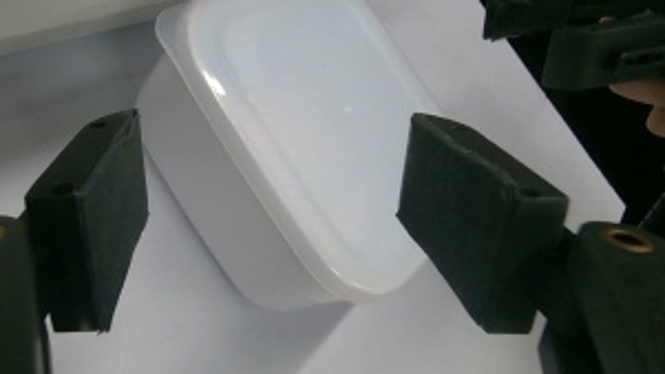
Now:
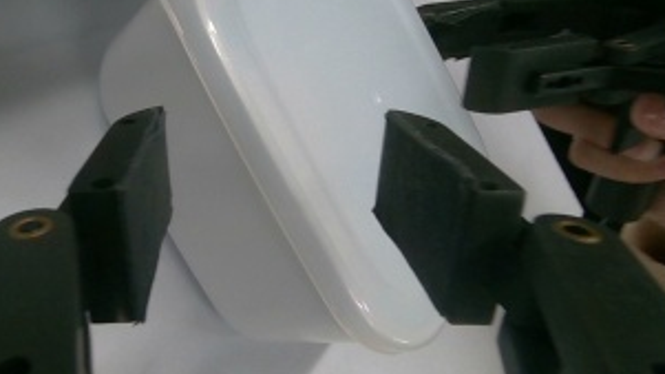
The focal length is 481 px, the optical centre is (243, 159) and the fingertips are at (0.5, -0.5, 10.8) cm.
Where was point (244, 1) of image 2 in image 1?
[231, 44]
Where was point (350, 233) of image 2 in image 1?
[324, 217]
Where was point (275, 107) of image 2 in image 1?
[256, 120]
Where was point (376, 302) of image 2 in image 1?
[347, 262]
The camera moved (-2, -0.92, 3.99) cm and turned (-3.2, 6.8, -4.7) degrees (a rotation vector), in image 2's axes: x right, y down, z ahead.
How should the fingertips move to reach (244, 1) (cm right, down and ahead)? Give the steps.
Match in image 1: (231, 44)
Lens distortion: small
Corrected for the turn = (231, 44) rotated by (3.2, -6.8, 4.7) degrees = (184, 11)
Shift in x = 184 − 244 = -60 px
Pixels from centre = 184 − 243 = -59 px
Depth = (focal length × move right − pixels from centre × move ahead) ÷ shift = (481 × (-2) − (-59) × 3.99) ÷ (-60) = (-962 − (-235.41)) ÷ (-60) = -726.59 ÷ (-60) = 12.1 cm
Right of the camera = (x − centre x) × depth ÷ focal length = (244 − 243) × 12.1 ÷ 481 = 0.0 cm
Down from the camera = (y − centre y) × depth ÷ focal length = (1 − 159) × 12.1 ÷ 481 = -4.0 cm
From the fingertips = (right, down, depth) − fingertips = (0.0, -4.0, 12.1) − (0.5, -0.5, 10.8) = (-0.5, -3.5, 1.3) cm
Would closing now pinch that exact spot? no
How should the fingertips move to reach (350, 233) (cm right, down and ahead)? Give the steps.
Match in image 1: (324, 217)
Lens distortion: small
Corrected for the turn = (324, 217) rotated by (3.2, -6.8, 4.7) degrees = (262, 193)
Shift in x = 262 − 350 = -88 px
Pixels from centre = 262 − 243 = 19 px
Depth = (focal length × move right − pixels from centre × move ahead) ÷ shift = (481 × (-2) − 19 × 3.99) ÷ (-88) = (-962 − 75.81) ÷ (-88) = -1037.81 ÷ (-88) = 11.8 cm
Right of the camera = (x − centre x) × depth ÷ focal length = (350 − 243) × 11.8 ÷ 481 = 2.6 cm
Down from the camera = (y − centre y) × depth ÷ focal length = (233 − 159) × 11.8 ÷ 481 = 1.8 cm
From the fingertips = (right, down, depth) − fingertips = (2.6, 1.8, 11.8) − (0.5, -0.5, 10.8) = (2.1, 2.3, 1.0) cm
Would closing now pinch that exact spot? no
